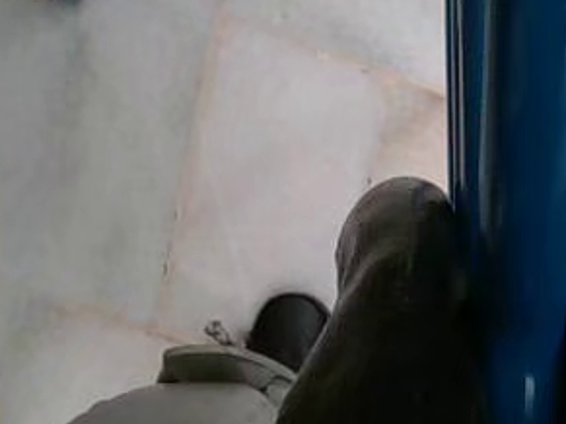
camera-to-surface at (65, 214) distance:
637 millimetres
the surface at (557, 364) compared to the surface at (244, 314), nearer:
The surface at (557, 364)
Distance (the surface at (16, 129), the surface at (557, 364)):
631 millimetres
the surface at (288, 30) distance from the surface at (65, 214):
226 millimetres
